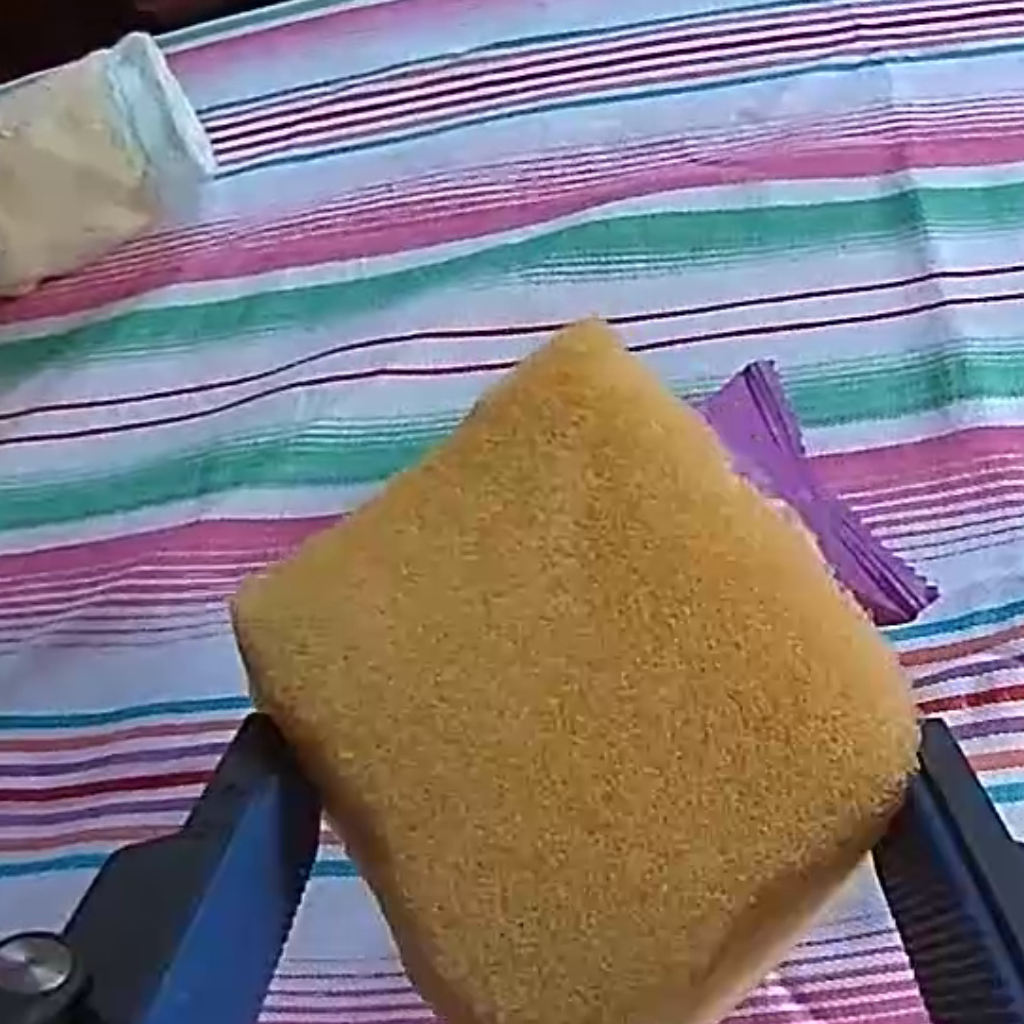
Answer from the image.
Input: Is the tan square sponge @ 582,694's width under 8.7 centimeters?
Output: Yes
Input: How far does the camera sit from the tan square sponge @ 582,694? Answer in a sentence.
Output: In camera coordinates, the tan square sponge @ 582,694 has a depth of 0.107 meters.
